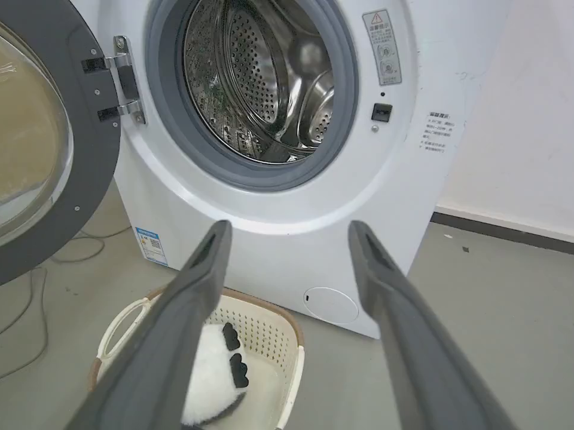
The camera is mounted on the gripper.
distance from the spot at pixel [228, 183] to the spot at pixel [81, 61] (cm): 28.2
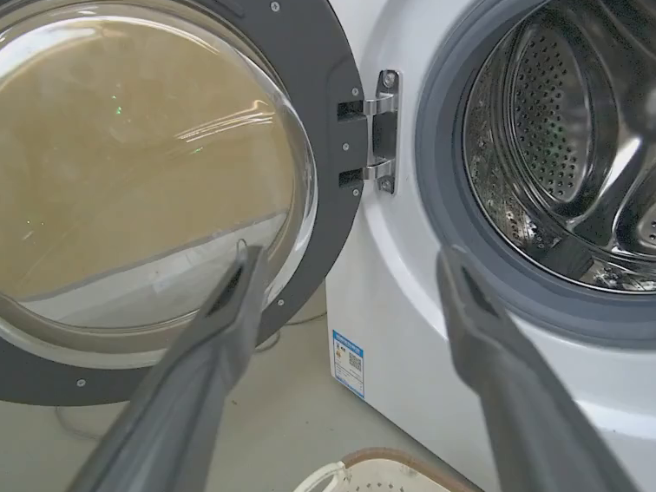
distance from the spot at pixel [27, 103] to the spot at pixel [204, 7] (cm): 14.7
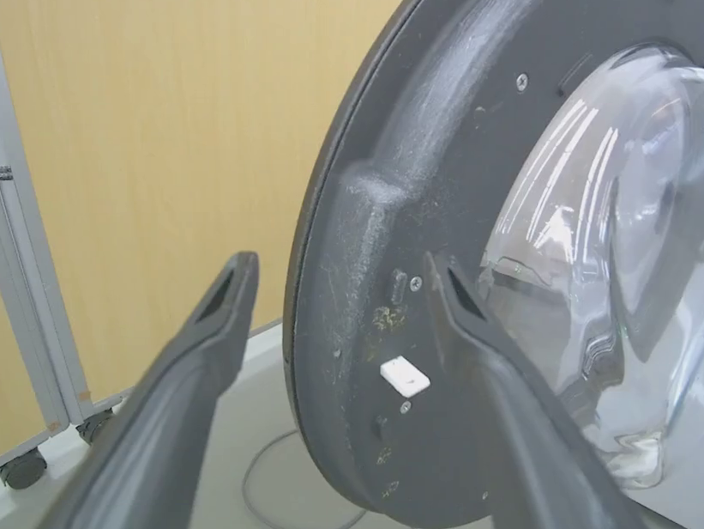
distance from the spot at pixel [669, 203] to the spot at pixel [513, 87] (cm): 13.0
